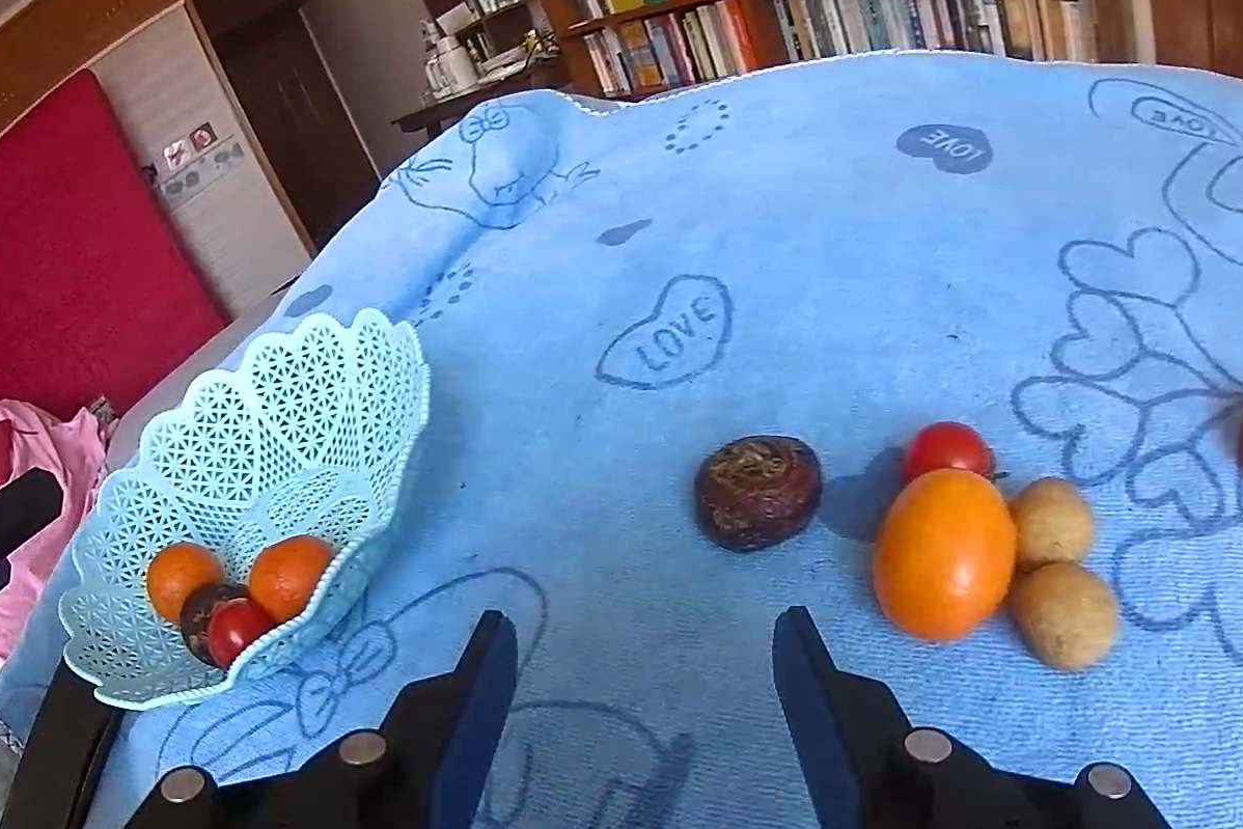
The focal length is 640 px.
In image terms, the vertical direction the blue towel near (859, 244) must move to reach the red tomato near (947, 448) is down.
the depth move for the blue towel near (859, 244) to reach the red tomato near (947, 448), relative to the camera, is closer
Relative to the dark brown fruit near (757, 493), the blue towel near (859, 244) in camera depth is farther.
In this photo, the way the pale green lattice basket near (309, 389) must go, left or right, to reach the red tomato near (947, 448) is right.
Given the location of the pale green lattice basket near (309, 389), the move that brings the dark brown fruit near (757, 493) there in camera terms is 212 mm left, 47 mm up and 125 mm forward.
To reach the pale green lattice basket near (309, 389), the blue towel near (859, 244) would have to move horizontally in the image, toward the left.
